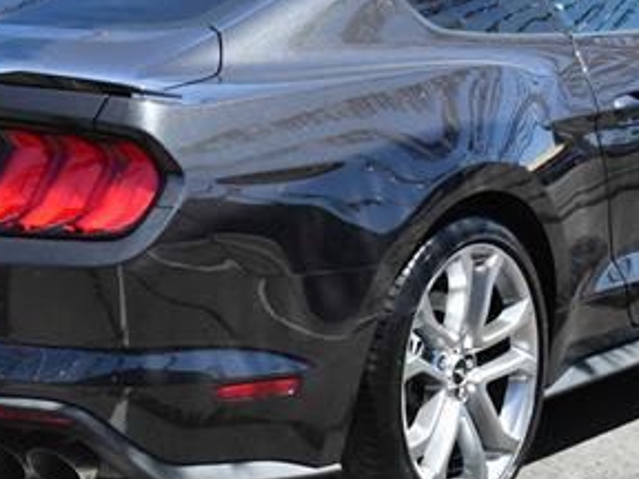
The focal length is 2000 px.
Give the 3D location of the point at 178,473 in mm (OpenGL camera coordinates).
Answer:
(-295, -489, -4193)

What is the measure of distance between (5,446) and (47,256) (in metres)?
0.41

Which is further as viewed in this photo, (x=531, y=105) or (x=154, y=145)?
(x=531, y=105)

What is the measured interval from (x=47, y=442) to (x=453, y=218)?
3.85 feet

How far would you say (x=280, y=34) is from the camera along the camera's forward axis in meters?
4.63

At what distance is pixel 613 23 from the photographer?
555cm

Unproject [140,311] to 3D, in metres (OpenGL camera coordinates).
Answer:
(-0.37, -0.15, -4.09)

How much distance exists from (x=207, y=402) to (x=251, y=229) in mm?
374

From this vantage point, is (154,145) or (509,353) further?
(509,353)

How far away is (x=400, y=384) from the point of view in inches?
179

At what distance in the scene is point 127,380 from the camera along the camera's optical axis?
13.4 feet

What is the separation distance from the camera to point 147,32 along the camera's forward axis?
4.63m

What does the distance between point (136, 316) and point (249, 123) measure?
510mm

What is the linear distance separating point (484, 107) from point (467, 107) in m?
0.07

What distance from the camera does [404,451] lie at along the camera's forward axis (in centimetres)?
460

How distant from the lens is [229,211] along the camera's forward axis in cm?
418

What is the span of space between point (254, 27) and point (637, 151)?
1.29 metres

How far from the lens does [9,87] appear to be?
4.18 m

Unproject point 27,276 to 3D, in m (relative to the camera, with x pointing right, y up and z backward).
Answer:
(-0.60, -0.08, -4.09)

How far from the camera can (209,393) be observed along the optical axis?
13.7ft

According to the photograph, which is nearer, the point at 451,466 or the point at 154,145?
the point at 154,145
